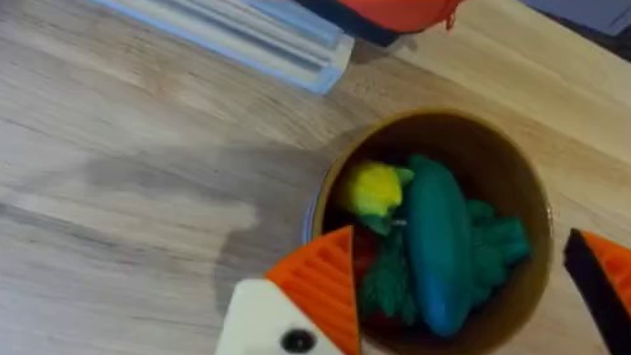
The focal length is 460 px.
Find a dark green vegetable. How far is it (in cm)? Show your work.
Position in the image: (439, 257)
Opposite edges: (433, 161), (442, 336)
Size in the image = √((442 - 433)² + (336 - 161)²) = 175 px
True size ≈ 9.3 cm
Depth = focal length × true size / size in the image = 460 × 9.3 / 175 = 24.4 cm
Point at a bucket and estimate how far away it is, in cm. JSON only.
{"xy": [433, 232], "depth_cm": 23.1}
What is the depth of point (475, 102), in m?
0.36
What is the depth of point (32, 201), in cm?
27.0
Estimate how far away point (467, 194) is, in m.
0.30
